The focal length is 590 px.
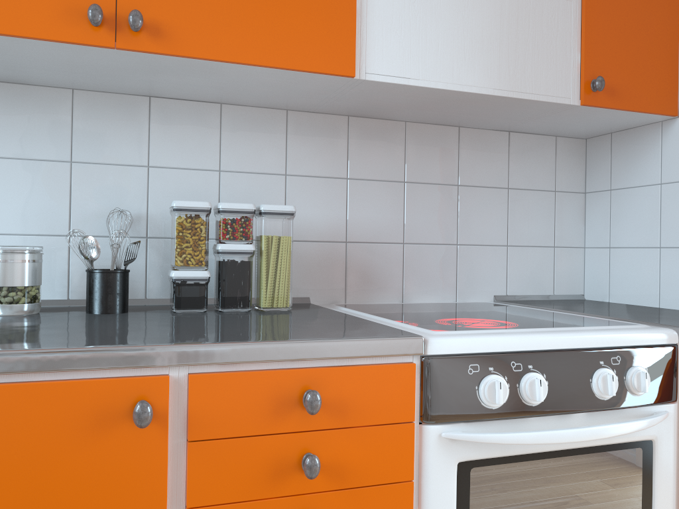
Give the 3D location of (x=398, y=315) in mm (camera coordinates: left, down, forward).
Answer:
(-184, 161, 1407)

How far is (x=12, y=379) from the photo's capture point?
0.85 meters

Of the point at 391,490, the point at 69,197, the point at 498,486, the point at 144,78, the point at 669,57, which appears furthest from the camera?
the point at 669,57

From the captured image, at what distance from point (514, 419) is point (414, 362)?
24 cm

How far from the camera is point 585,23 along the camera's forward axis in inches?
61.3

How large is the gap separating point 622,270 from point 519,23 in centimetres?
85

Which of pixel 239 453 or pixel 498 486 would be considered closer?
pixel 239 453

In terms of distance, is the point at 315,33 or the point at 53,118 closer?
the point at 315,33

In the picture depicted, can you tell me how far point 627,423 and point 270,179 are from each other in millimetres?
1044

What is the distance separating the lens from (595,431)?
111 centimetres

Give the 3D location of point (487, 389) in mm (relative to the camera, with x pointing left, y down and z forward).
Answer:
(-301, 257, 1066)

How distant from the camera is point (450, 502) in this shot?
3.51 feet

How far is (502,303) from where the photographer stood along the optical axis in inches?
69.4

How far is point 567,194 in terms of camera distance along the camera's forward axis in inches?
78.1

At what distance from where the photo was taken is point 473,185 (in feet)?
6.12

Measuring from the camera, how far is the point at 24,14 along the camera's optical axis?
3.68 ft

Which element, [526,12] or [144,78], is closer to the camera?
[144,78]

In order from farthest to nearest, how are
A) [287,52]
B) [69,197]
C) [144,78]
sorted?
[69,197] > [144,78] > [287,52]

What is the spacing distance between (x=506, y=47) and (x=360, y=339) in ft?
3.00

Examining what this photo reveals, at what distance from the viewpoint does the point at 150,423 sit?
35.4 inches

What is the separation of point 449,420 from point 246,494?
0.38 metres

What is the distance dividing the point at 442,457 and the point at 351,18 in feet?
3.14

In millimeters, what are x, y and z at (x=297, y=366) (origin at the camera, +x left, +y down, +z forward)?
(41, 199, 987)
